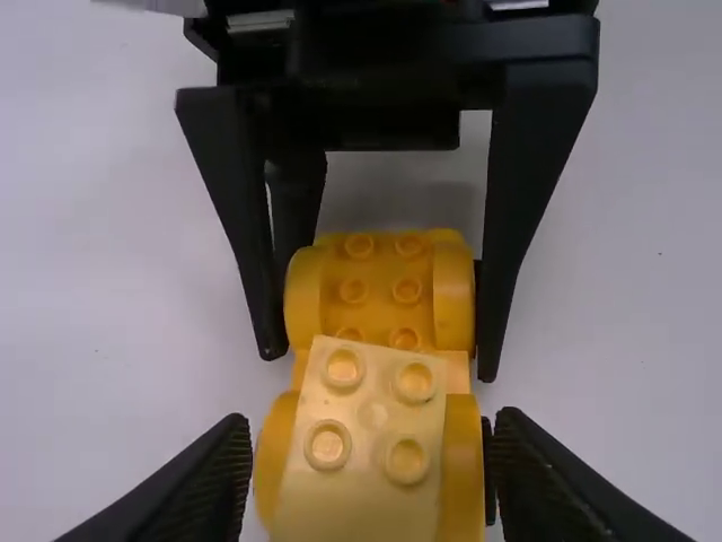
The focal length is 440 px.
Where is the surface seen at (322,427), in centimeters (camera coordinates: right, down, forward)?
(-1.0, 3.1, 9.0)

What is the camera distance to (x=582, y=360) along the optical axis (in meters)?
0.14

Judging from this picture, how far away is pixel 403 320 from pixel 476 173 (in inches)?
3.61

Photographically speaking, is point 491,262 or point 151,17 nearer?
point 491,262

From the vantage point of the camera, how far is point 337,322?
0.12m

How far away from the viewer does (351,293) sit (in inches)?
4.66

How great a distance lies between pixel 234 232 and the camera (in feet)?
0.40

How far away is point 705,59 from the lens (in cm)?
19.3

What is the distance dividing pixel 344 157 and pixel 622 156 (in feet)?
0.37

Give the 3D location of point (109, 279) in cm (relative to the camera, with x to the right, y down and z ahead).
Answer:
(-10.7, 0.2, 18.0)

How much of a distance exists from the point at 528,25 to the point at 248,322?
4.95 inches

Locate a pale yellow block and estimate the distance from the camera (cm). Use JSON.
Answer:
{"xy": [364, 435], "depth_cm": 9.0}

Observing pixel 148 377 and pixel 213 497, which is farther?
pixel 148 377

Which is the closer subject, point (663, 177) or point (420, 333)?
point (420, 333)

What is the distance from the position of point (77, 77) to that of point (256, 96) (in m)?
0.21

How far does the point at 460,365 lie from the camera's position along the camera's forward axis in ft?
0.36

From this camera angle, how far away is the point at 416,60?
9.9cm

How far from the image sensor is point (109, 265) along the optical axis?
18.3 cm
